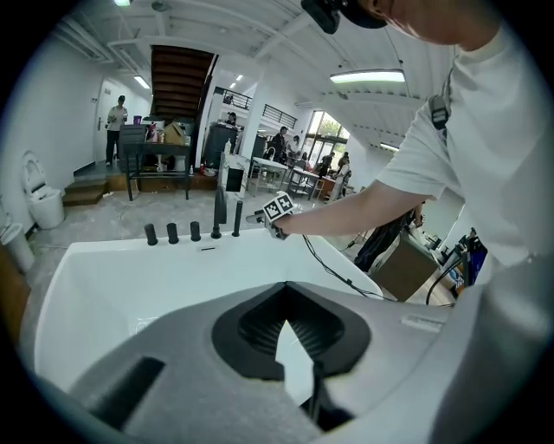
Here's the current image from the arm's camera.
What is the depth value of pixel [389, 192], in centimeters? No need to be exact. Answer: Pixel [389, 192] sits about 25 cm away.
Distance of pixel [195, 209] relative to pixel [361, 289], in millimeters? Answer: It's about 2140 mm.
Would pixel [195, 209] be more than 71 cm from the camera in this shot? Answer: Yes
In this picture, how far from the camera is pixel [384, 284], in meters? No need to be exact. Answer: Estimated at 1.14 m.
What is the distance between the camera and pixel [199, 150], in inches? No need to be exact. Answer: Roughly 86 in from the viewpoint.
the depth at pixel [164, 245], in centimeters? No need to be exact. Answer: About 45 cm from the camera.
